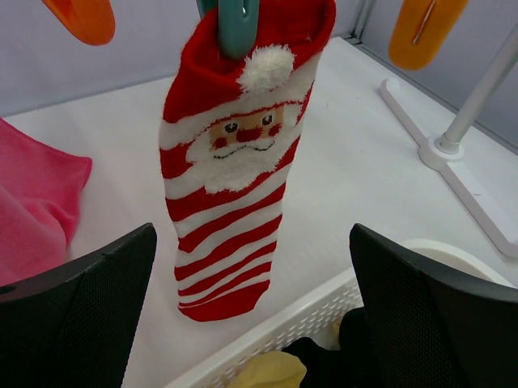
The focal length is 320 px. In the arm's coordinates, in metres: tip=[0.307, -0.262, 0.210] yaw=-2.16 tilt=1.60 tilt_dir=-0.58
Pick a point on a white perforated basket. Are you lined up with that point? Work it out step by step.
White perforated basket: at (310, 317)
Where the gripper would land if it went straight down: (236, 351)
Offset right in the image ≈ 0.057 m
Offset up in the image ≈ 0.010 m
Image right, in the arm's axes = (cos(yaw), sin(yaw)) = (cos(-2.16), sin(-2.16)) = (-0.556, -0.831)
Image up, in the arm's axes = (-sin(yaw), cos(yaw)) = (0.831, -0.556)
Move = offset right × image right + offset up × image up = 0.057 × (-0.556, -0.831) + 0.010 × (0.831, -0.556) = (-0.023, -0.053) m
New position = tip + move = (0.307, -0.262) + (-0.023, -0.053) = (0.284, -0.315) m
Length of the move = √((-0.023)² + (-0.053)²) = 0.058 m
Lined up (within 0.02 m)? 0.058 ≥ 0.02, so no
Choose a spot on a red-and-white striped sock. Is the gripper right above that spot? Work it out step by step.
Red-and-white striped sock: at (231, 128)
Where the gripper would land if it went straight down: (236, 351)
Offset right in the image ≈ -0.012 m
Offset up in the image ≈ 0.015 m
Image right, in the arm's axes = (cos(yaw), sin(yaw)) = (cos(-2.16), sin(-2.16)) = (-0.556, -0.831)
Image up, in the arm's axes = (-sin(yaw), cos(yaw)) = (0.831, -0.556)
Move = offset right × image right + offset up × image up = -0.012 × (-0.556, -0.831) + 0.015 × (0.831, -0.556) = (0.019, 0.002) m
New position = tip + move = (0.307, -0.262) + (0.019, 0.002) = (0.326, -0.260) m
Length of the move = √(0.019² + 0.002²) = 0.019 m
Lined up (within 0.02 m)? 0.019 < 0.02, so yes
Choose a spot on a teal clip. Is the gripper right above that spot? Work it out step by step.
Teal clip: at (238, 19)
Where the gripper would land if it went straight down: (236, 351)
Offset right in the image ≈ -0.012 m
Offset up in the image ≈ 0.014 m
Image right, in the arm's axes = (cos(yaw), sin(yaw)) = (cos(-2.16), sin(-2.16)) = (-0.556, -0.831)
Image up, in the arm's axes = (-sin(yaw), cos(yaw)) = (0.831, -0.556)
Move = offset right × image right + offset up × image up = -0.012 × (-0.556, -0.831) + 0.014 × (0.831, -0.556) = (0.018, 0.002) m
New position = tip + move = (0.307, -0.262) + (0.018, 0.002) = (0.325, -0.260) m
Length of the move = √(0.018² + 0.002²) = 0.018 m
Lined up (within 0.02 m)? 0.018 < 0.02, so yes
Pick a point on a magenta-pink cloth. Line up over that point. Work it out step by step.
Magenta-pink cloth: at (44, 179)
Where the gripper would land if it went straight down: (236, 351)
Offset right in the image ≈ -0.233 m
Offset up in the image ≈ 0.172 m
Image right, in the arm's axes = (cos(yaw), sin(yaw)) = (cos(-2.16), sin(-2.16)) = (-0.556, -0.831)
Image up, in the arm's axes = (-sin(yaw), cos(yaw)) = (0.831, -0.556)
Move = offset right × image right + offset up × image up = -0.233 × (-0.556, -0.831) + 0.172 × (0.831, -0.556) = (0.272, 0.098) m
New position = tip + move = (0.307, -0.262) + (0.272, 0.098) = (0.579, -0.164) m
Length of the move = √(0.272² + 0.098²) = 0.289 m
Lined up to begin with (within 0.02 m)? 0.289 ≥ 0.02, so no
